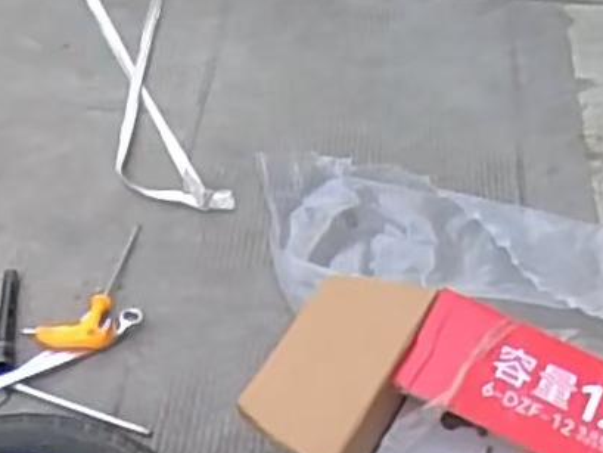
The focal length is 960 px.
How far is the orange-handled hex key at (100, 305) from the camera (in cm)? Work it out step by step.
Edges: (24, 335), (140, 228)
Real size ≈ 16.6 cm
Size in the image = √((140 − 24)² + (335 − 228)²) = 158 px
Depth = focal length × real size / size in the image = 960 × 16.6 / 158 = 100.9 cm
